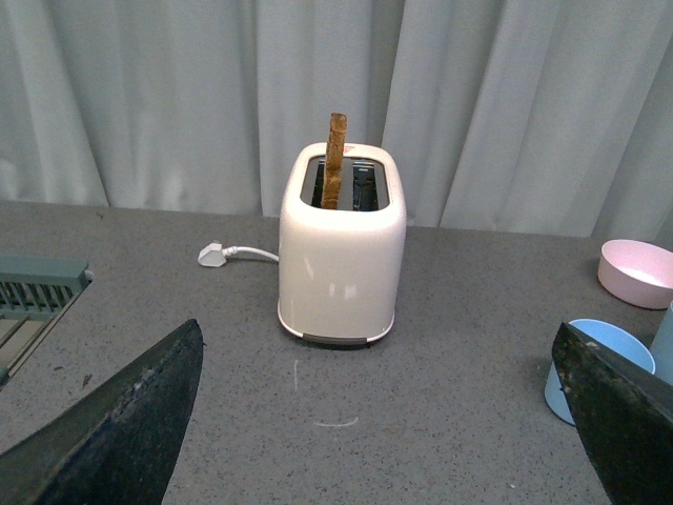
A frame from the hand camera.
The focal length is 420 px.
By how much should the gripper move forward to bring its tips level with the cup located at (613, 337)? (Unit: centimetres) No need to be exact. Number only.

23

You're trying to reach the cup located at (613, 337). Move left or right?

right

